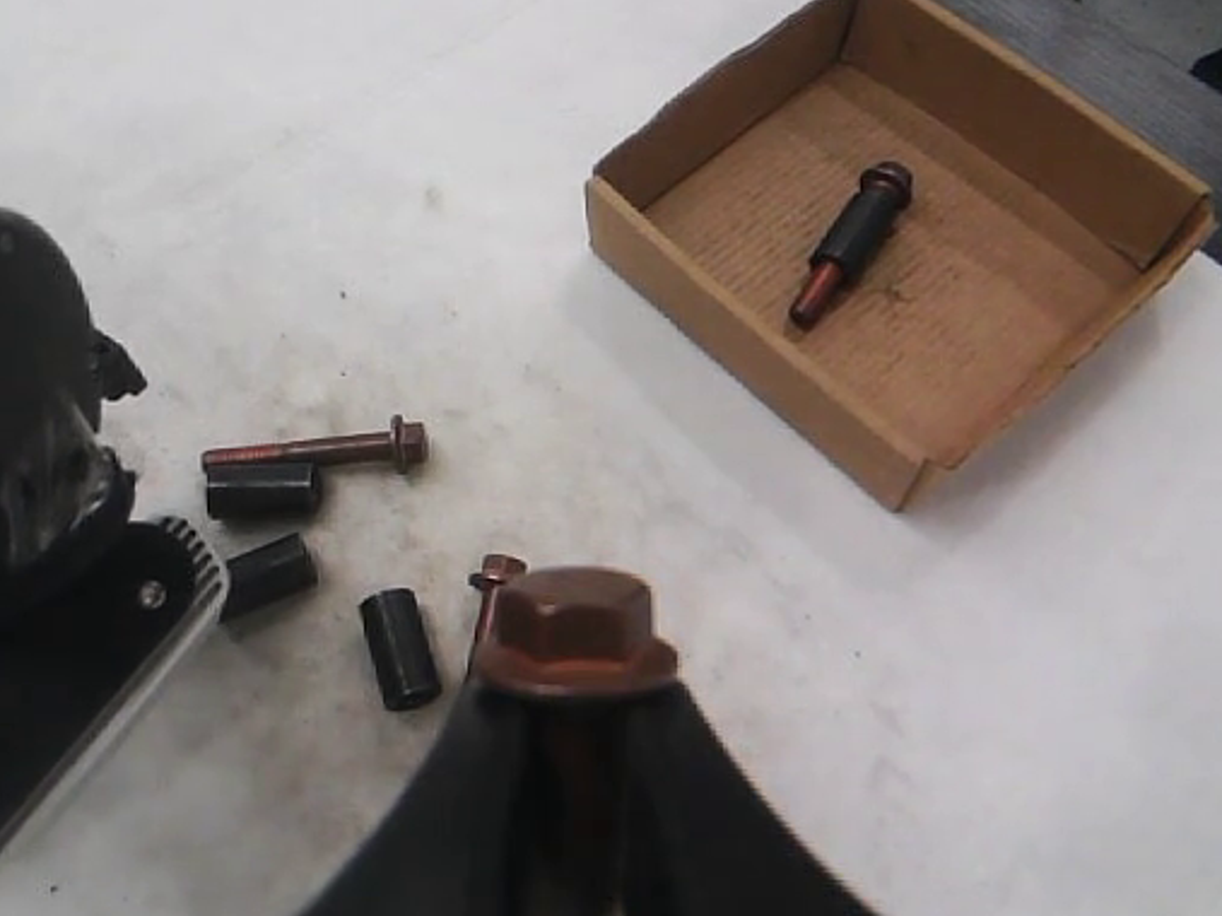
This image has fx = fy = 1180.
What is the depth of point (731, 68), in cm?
43.9
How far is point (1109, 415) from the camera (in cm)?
41.4
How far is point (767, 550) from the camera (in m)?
0.39
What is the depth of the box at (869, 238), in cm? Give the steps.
Physical size ~ 15.9 cm
Edges: (744, 382), (1024, 60)
Size in the image = sqrt((1024 - 744)**2 + (382 - 60)**2) = 427 px
Depth = focal length * physical size / size in the image = 1180 * 15.9 / 427 = 43.9 cm
